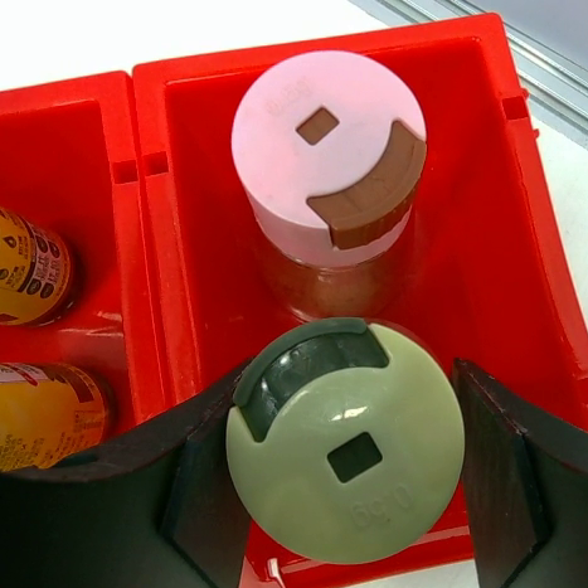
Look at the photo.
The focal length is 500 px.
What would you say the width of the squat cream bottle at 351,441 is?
1.8 in
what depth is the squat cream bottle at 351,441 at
3.6 in
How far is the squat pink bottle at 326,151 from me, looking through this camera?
4.5 in
